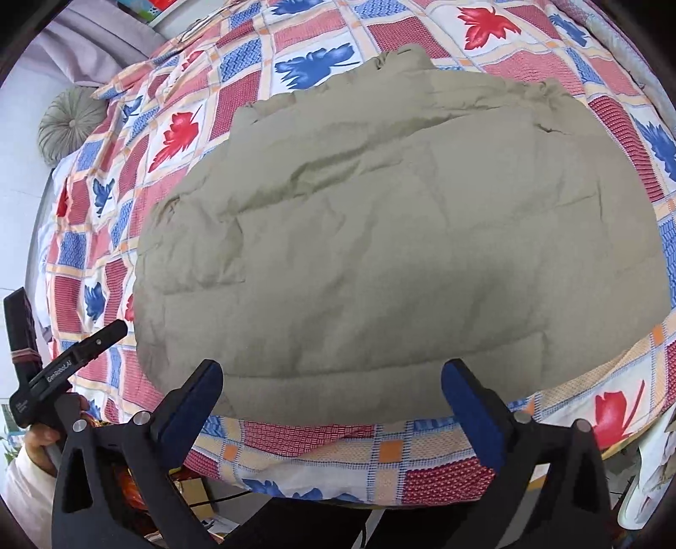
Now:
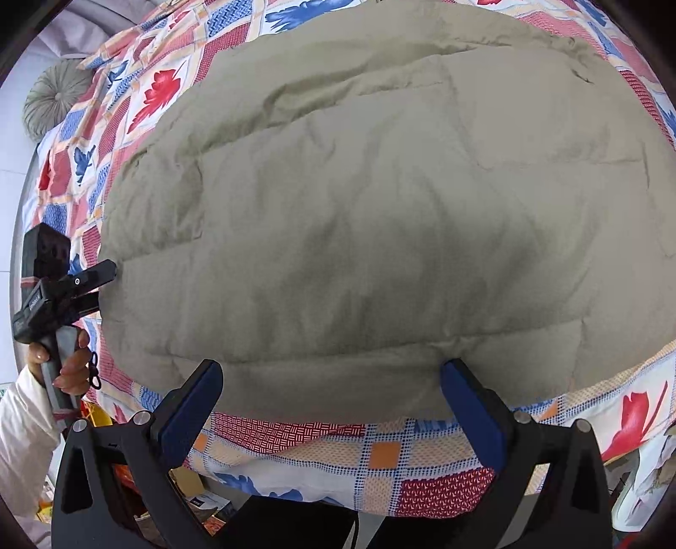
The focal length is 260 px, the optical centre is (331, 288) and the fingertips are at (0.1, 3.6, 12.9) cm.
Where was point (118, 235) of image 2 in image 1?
[160, 273]
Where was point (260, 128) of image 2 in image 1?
[288, 198]
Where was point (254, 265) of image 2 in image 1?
[285, 306]
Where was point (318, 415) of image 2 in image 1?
[334, 417]
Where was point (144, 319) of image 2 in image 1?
[186, 344]
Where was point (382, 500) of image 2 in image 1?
[391, 489]
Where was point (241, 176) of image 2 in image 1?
[275, 237]
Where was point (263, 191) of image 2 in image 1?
[291, 250]
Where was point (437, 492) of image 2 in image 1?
[434, 480]
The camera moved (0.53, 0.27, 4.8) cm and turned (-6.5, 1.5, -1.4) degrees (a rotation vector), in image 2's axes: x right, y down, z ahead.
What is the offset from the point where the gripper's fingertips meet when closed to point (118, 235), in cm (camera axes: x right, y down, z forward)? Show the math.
In image 1: (160, 273)
Lens distortion: too large to triangulate
Estimated depth ≈ 16.1 cm
Right of the camera ≈ -17.9 cm
Down from the camera ≈ -4.4 cm
Offset = (right, down, depth) − fingertips = (-17.9, -4.4, 16.1) − (0.1, 3.6, 12.9) = (-18.0, -8.0, 3.2) cm
If I closed now, would that point be between the fingertips? no
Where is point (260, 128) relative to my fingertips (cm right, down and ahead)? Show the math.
In image 1: (288, 198)
Lens distortion: too large to triangulate
Estimated depth ≈ 11.8 cm
Right of the camera ≈ -3.8 cm
Down from the camera ≈ -8.7 cm
Offset = (right, down, depth) − fingertips = (-3.8, -8.7, 11.8) − (0.1, 3.6, 12.9) = (-3.9, -12.3, -1.1) cm
If I closed now, would that point be between the fingertips? no
